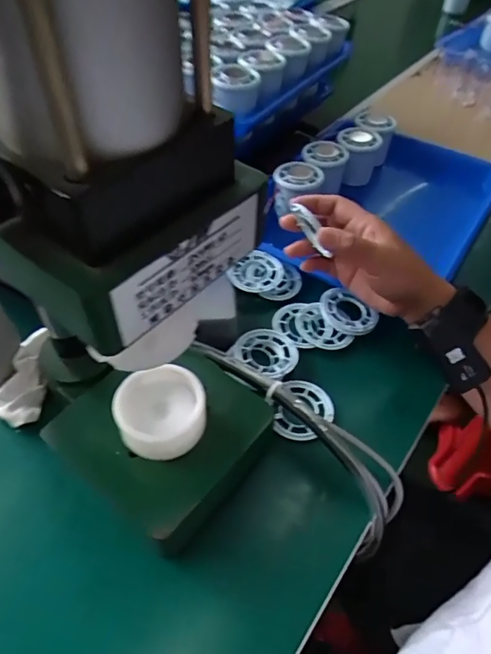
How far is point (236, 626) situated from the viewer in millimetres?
340

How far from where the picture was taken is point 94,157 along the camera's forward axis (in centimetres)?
14.0

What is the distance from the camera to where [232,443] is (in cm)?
33.2

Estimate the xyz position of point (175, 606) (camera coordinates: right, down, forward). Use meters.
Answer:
(-0.052, 0.209, 0.343)

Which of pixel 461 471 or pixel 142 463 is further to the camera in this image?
pixel 461 471

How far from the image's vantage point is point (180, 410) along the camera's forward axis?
1.071 ft

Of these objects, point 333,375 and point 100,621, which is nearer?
point 100,621

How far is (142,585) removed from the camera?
34.6cm

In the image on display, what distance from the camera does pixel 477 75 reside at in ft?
2.870

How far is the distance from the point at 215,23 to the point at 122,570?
0.665 metres

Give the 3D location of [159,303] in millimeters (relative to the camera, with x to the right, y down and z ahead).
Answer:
(-33, -9, 174)

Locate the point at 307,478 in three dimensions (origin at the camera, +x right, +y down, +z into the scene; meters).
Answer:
(0.050, 0.123, 0.373)

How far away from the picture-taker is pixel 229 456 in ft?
1.069

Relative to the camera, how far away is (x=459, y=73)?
34.43 inches

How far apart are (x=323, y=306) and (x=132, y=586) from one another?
29.5cm

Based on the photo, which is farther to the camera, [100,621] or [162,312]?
[100,621]

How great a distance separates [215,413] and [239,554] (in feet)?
0.384

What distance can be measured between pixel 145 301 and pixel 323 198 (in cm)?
29.7

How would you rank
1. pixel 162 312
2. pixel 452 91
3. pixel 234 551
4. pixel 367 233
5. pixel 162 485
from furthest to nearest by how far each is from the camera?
pixel 452 91, pixel 367 233, pixel 234 551, pixel 162 485, pixel 162 312

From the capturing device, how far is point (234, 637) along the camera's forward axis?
33.6 centimetres

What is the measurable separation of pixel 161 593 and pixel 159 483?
10.1 cm

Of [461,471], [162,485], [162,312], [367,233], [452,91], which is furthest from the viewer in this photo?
[461,471]

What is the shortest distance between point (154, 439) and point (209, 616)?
0.151 metres
